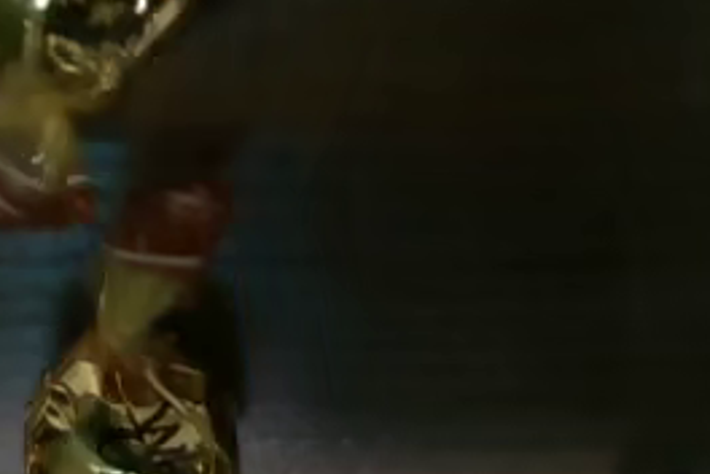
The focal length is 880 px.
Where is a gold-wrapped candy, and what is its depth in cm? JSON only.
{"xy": [127, 440], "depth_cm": 8.3}
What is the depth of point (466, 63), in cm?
7.8
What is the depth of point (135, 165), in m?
0.08
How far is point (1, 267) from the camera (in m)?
0.09
